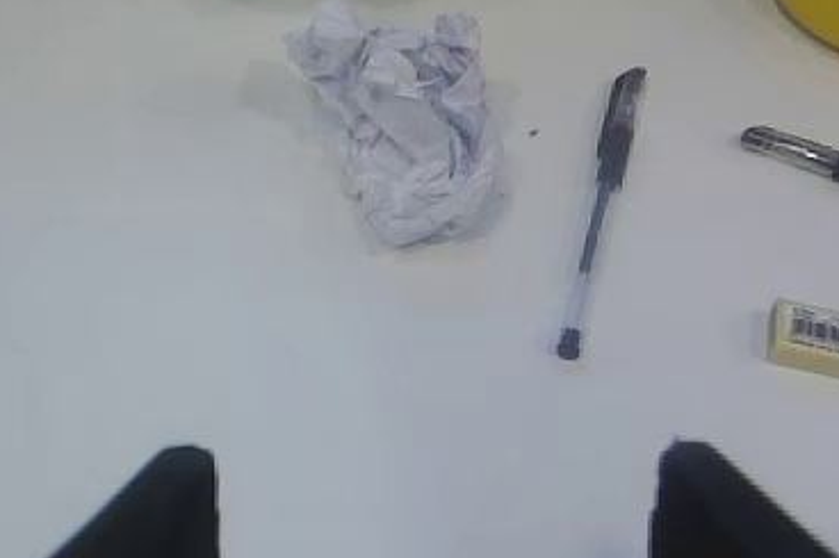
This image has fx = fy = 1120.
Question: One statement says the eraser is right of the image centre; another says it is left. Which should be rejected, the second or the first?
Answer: the second

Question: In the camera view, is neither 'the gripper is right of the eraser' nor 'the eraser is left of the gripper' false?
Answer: no

